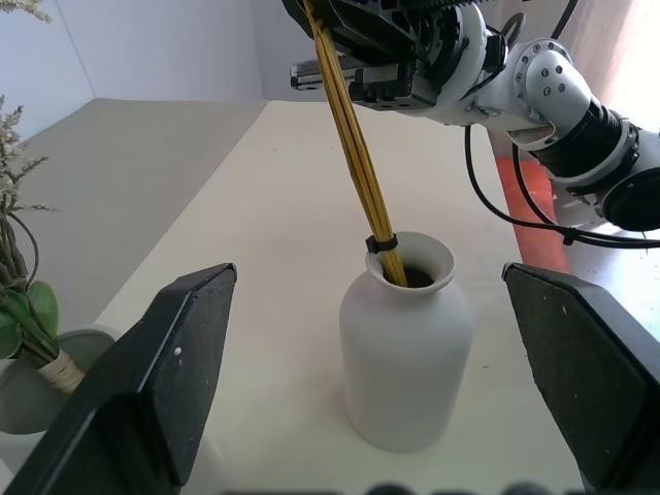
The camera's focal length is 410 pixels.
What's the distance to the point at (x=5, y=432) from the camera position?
154 mm
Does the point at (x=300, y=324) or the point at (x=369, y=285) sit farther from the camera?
the point at (x=300, y=324)
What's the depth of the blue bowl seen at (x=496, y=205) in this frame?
can't see any blue bowl
